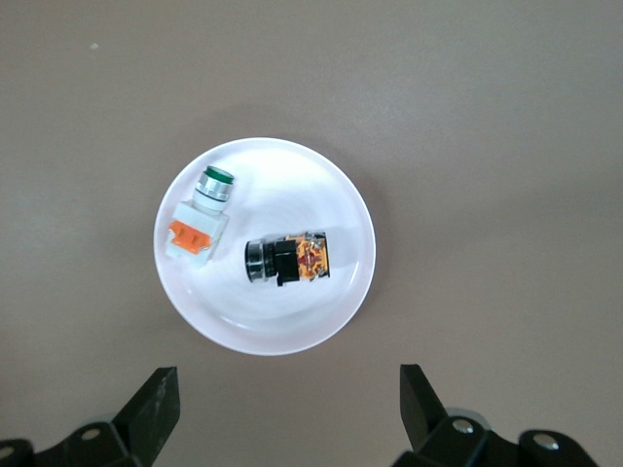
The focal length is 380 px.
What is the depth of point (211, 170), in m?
0.30
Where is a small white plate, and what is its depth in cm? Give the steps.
Pixel: (288, 192)
Edges: (154, 246), (375, 246)
Apparent span = 375 - 154 = 221 px
True span ≈ 18.5 cm
Depth = focal length × true span / apparent span = 380 × 18.5 / 221 = 31.8 cm
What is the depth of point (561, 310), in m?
0.33
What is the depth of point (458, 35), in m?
0.29
